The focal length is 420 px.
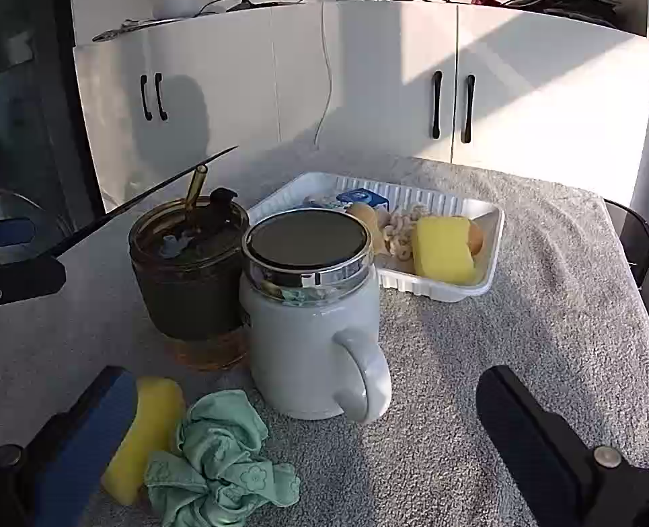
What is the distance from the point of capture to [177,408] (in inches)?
8.84

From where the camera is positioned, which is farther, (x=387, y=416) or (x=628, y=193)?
(x=628, y=193)

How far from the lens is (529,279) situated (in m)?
0.393

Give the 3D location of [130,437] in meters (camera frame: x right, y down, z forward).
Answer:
(-0.105, 0.096, 0.193)

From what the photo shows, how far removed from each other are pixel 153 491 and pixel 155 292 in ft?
0.421

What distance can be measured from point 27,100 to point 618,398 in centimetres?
183.2

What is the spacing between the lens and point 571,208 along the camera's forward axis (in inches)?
20.90

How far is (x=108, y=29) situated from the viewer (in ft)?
3.604

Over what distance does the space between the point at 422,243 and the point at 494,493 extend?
0.232 metres

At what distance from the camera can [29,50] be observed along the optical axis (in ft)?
3.468

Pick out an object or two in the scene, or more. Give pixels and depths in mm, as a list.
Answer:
- crumpled green cloth [216, 470]: 181 mm
- yellow sponge [444, 249]: 374 mm
- grey towel [466, 386]: 284 mm
- white tray [489, 255]: 378 mm
- white mug [314, 342]: 225 mm

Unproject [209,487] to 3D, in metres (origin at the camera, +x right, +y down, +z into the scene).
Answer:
(-0.056, 0.113, 0.179)

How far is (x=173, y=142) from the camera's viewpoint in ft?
3.402

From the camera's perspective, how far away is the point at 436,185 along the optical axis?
23.53 inches

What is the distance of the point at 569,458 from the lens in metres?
0.066

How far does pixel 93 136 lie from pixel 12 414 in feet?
3.917

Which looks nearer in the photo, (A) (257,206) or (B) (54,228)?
(A) (257,206)

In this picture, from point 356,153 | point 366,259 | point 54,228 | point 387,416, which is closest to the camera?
point 366,259
